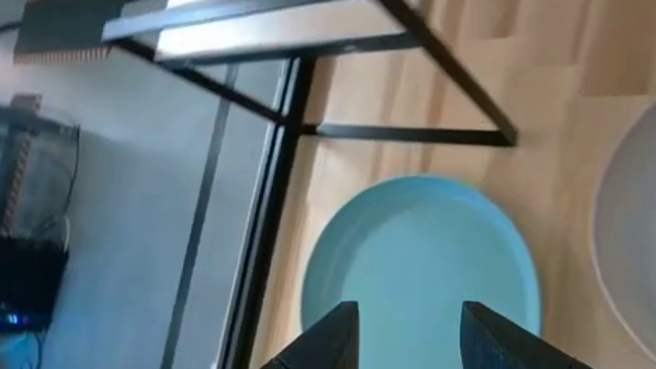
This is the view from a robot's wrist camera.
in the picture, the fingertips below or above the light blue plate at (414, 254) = below
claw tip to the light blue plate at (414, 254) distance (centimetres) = 22.9
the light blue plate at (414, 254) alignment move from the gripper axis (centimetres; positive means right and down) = [1.8, 6.8]
